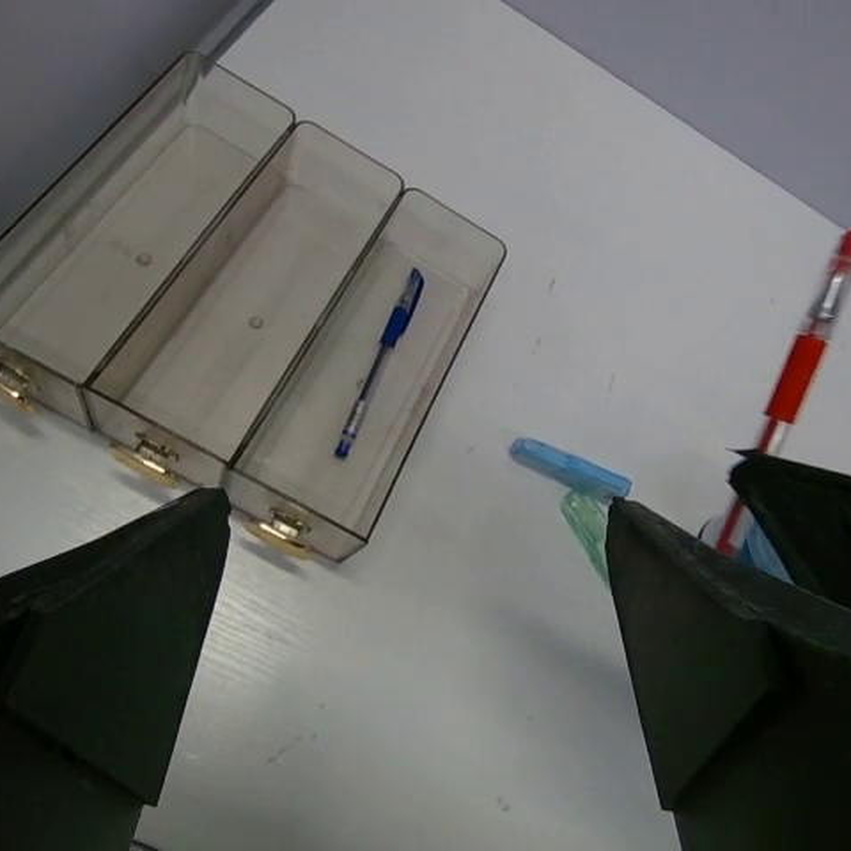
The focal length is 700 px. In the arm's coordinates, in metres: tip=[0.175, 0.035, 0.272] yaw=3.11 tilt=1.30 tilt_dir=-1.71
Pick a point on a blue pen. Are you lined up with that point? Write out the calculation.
Blue pen: at (403, 311)
Going straight down, the gripper lands at: (259, 640)
Gap right in the image ≈ 0.069 m
Gap up in the image ≈ 0.216 m
Image right, in the arm's axes = (cos(yaw), sin(yaw)) = (cos(3.11), sin(3.11)) = (-1.000, 0.032)
Image up, in the arm's axes = (-sin(yaw), cos(yaw)) = (-0.032, -1.000)
Move = gap right * image right + gap up * image up = 0.069 * (-1.000, 0.032) + 0.216 * (-0.032, -1.000) = (-0.076, -0.214) m
New position = tip + move = (0.175, 0.035) + (-0.076, -0.214) = (0.099, -0.179) m
Distance to move = sqrt((-0.076)^2 + (-0.214)^2) = 0.227 m
Lined up (within 0.02 m)? 0.227 >= 0.02, so no
